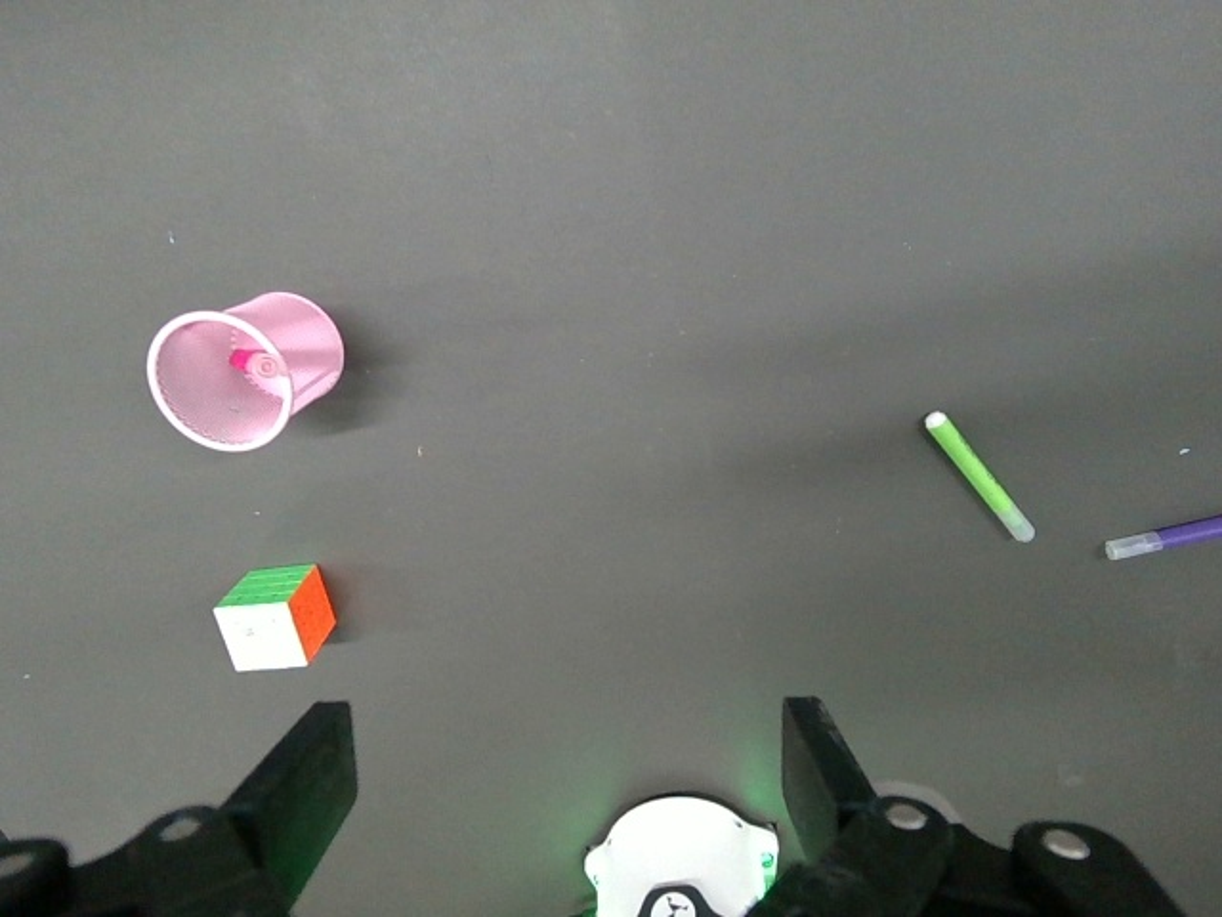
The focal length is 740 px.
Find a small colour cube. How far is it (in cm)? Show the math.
Pixel: (277, 616)
Opposite edges: (269, 568), (281, 668)
Apparent size = √((281 − 269)² + (668 − 568)²) = 101 px
Physical size ≈ 8.2 cm
Depth = focal length × physical size ÷ apparent size = 740 × 8.2 ÷ 101 = 60.1 cm
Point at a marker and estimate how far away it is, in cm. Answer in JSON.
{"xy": [940, 425], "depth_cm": 53.5}
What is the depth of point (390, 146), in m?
0.488
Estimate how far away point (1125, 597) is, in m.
0.597
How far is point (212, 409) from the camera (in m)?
0.489
